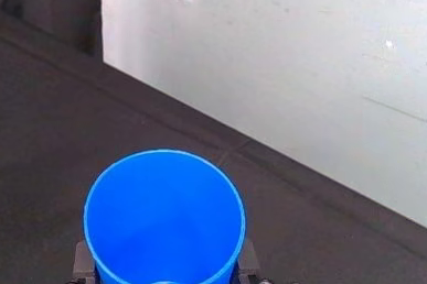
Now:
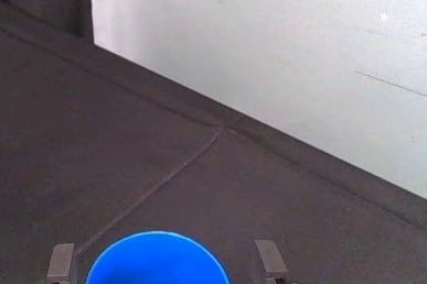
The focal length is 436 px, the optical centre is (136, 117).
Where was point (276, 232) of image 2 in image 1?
[281, 257]
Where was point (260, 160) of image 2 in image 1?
[267, 184]
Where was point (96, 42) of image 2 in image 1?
[106, 60]
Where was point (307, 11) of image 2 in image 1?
[314, 36]
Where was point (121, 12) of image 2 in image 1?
[131, 29]
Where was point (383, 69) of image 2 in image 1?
[388, 96]
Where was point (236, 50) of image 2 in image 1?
[243, 70]
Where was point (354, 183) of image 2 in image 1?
[358, 210]
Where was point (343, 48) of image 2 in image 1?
[349, 74]
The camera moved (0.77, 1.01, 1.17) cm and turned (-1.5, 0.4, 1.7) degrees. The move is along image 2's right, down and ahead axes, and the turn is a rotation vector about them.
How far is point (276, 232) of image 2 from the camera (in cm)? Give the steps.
Match in image 1: (281, 257)
Lens distortion: small
Corrected for the turn = (281, 257) rotated by (1.5, -0.4, -1.7) degrees = (280, 240)
Disparity in y = 240 − 232 = 8 px, too small to triangulate
Depth by eye ≈ 34.2 cm
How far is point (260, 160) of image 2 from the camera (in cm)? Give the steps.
Match in image 1: (267, 184)
Lens distortion: small
Corrected for the turn = (267, 184) rotated by (1.5, -0.4, -1.7) degrees = (265, 168)
Disparity in y = 168 − 160 = 8 px, too small to triangulate
Depth by eye ≈ 41.0 cm
